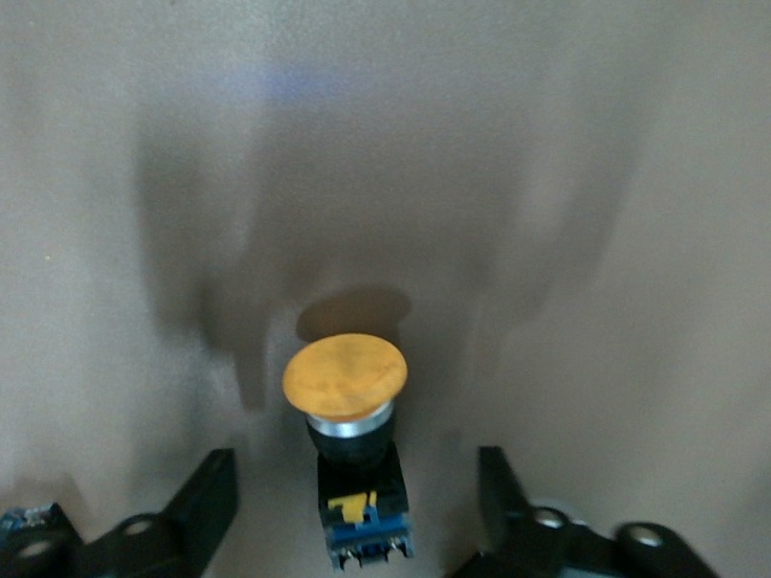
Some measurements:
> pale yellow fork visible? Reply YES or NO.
NO.
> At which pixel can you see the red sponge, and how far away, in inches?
I don't see a red sponge.
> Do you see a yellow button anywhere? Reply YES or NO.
YES.
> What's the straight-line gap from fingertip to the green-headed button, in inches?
No green-headed button in view, so I can't say.
